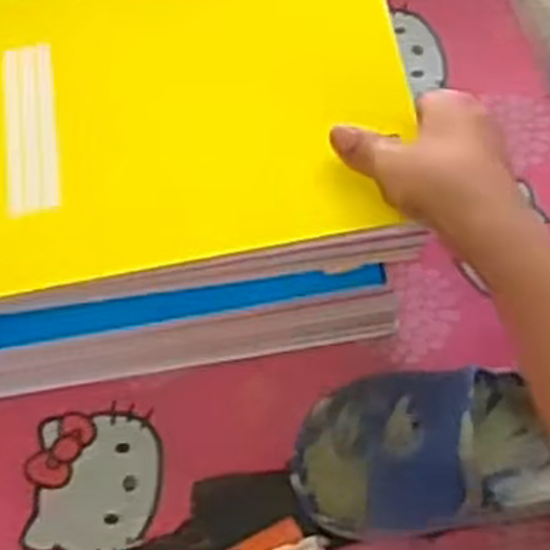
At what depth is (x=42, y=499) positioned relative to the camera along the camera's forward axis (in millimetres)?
573

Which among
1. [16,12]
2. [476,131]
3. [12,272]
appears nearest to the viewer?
[476,131]

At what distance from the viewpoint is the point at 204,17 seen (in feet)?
1.954

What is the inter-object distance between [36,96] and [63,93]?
15mm

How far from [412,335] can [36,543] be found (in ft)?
0.765

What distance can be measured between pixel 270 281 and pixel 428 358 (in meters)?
0.106

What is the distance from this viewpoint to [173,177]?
1.815 feet

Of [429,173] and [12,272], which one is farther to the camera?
[12,272]

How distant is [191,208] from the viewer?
54.7cm

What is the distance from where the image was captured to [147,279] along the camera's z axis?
549 mm

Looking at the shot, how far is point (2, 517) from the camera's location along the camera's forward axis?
0.571m

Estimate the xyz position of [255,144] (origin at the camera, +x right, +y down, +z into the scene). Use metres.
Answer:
(-0.011, -0.072, 0.554)

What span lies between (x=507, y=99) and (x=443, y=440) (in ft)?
0.839

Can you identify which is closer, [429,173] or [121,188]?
[429,173]

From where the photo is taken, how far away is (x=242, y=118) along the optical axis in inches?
22.09

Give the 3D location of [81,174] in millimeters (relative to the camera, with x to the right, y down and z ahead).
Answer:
(-104, -55, 555)

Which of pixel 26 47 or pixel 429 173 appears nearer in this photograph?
pixel 429 173

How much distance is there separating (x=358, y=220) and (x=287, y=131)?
2.63 inches

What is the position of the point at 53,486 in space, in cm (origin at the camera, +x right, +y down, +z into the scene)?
(-12.0, 11.4, 57.6)

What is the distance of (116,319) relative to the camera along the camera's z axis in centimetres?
55.6

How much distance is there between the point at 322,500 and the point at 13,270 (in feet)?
0.669

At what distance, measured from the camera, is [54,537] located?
1.850 ft

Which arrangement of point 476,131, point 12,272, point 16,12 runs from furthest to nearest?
point 16,12
point 12,272
point 476,131
